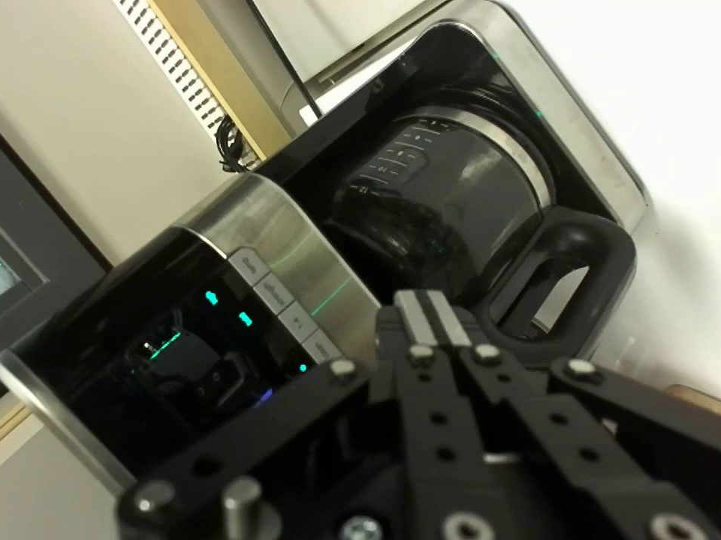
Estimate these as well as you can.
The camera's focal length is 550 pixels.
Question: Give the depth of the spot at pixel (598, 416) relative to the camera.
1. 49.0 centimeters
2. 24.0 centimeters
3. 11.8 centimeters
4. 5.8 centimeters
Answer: 3

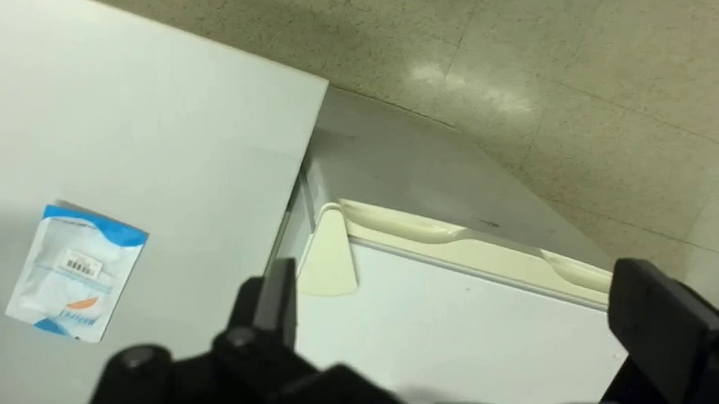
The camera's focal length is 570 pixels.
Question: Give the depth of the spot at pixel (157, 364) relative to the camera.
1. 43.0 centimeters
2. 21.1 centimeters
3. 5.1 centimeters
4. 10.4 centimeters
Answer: 4

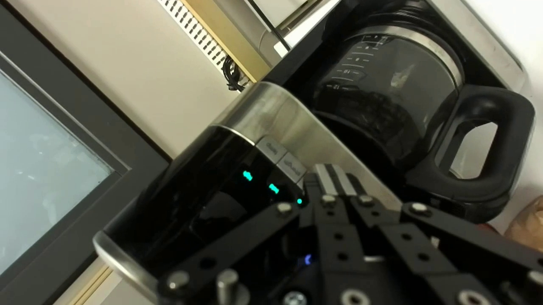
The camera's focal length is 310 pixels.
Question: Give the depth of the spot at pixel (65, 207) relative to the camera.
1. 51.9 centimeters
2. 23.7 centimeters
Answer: 1

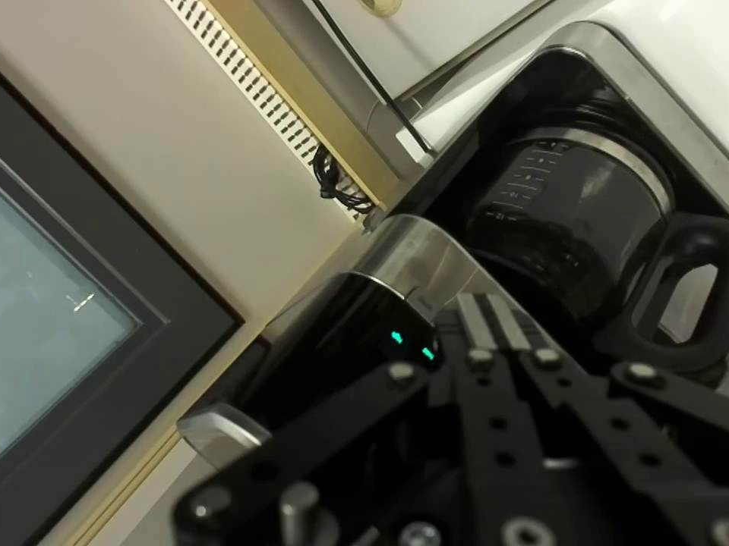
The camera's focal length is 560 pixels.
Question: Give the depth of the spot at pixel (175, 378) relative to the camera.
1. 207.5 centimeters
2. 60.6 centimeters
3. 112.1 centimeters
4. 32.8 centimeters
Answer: 2

